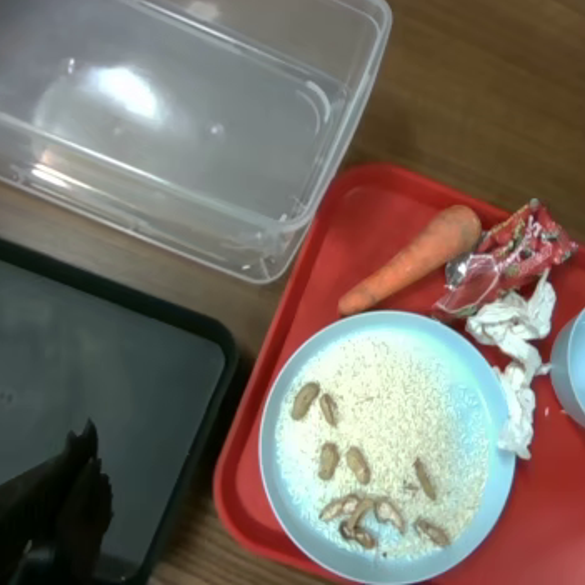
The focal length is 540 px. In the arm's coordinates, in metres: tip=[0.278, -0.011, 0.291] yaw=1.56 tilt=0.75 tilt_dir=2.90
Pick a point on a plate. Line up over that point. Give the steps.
Plate: pixel (392, 327)
Going straight down, the gripper lands at: (276, 445)
Error right in the picture ~ 0.081 m
Error up in the picture ~ 0.085 m
Picture right, in the arm's axes = (cos(yaw), sin(yaw)) = (cos(1.56), sin(1.56)) = (0.011, 1.000)
Picture up, in the arm's axes = (-sin(yaw), cos(yaw)) = (-1.000, 0.011)
Move = error right * picture right + error up * picture up = 0.081 * (0.011, 1.000) + 0.085 * (-1.000, 0.011) = (-0.084, 0.082) m
New position = tip + move = (0.278, -0.011) + (-0.084, 0.082) = (0.194, 0.071) m
Distance to move = sqrt((-0.084)**2 + 0.082**2) = 0.117 m
Lined up before moving (within 0.02 m)? 0.117 >= 0.02, so no
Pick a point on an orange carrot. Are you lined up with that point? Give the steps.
Orange carrot: pixel (449, 237)
Going straight down, the gripper lands at: (276, 445)
Error right in the picture ~ 0.120 m
Error up in the picture ~ 0.153 m
Picture right, in the arm's axes = (cos(yaw), sin(yaw)) = (cos(1.56), sin(1.56)) = (0.011, 1.000)
Picture up, in the arm's axes = (-sin(yaw), cos(yaw)) = (-1.000, 0.011)
Move = error right * picture right + error up * picture up = 0.120 * (0.011, 1.000) + 0.153 * (-1.000, 0.011) = (-0.152, 0.122) m
New position = tip + move = (0.278, -0.011) + (-0.152, 0.122) = (0.126, 0.111) m
Distance to move = sqrt((-0.152)**2 + 0.122**2) = 0.195 m
Lined up (within 0.02 m)? 0.195 >= 0.02, so no
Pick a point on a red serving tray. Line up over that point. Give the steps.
Red serving tray: pixel (555, 542)
Going straight down, the gripper lands at: (276, 445)
Error right in the picture ~ 0.212 m
Error up in the picture ~ -0.070 m
Picture right, in the arm's axes = (cos(yaw), sin(yaw)) = (cos(1.56), sin(1.56)) = (0.011, 1.000)
Picture up, in the arm's axes = (-sin(yaw), cos(yaw)) = (-1.000, 0.011)
Move = error right * picture right + error up * picture up = 0.212 * (0.011, 1.000) + (-0.070) * (-1.000, 0.011) = (0.072, 0.211) m
New position = tip + move = (0.278, -0.011) + (0.072, 0.211) = (0.350, 0.200) m
Distance to move = sqrt(0.072**2 + 0.211**2) = 0.223 m
Lined up before moving (within 0.02 m)? 0.223 >= 0.02, so no
